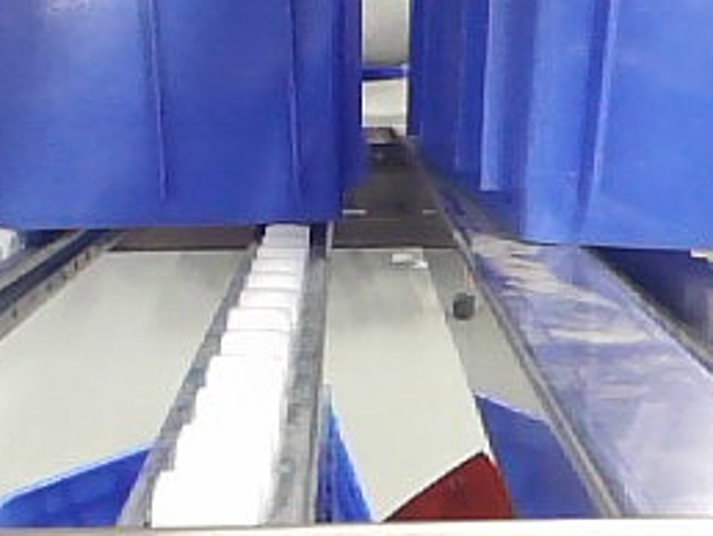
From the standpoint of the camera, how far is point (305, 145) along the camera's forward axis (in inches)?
27.01

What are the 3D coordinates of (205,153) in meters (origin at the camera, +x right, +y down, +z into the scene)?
(-0.075, -0.057, 0.682)

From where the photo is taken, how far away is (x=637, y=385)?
328mm

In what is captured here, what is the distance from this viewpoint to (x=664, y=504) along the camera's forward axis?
249 millimetres

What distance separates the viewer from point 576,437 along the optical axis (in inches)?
11.50

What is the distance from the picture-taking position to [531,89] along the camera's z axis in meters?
0.464

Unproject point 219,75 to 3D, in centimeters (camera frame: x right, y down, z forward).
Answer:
(-6.7, -9.4, 67.1)

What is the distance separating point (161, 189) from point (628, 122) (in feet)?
0.966

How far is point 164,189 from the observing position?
0.687m

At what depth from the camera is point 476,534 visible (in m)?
0.190

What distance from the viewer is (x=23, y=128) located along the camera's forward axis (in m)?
0.671

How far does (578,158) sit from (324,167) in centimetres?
24.6

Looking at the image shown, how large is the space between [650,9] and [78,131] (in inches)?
12.76

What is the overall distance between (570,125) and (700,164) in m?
0.046

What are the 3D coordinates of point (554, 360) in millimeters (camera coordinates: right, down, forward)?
(51, 24, 348)

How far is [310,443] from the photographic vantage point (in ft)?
1.064

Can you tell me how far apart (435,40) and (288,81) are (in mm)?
147
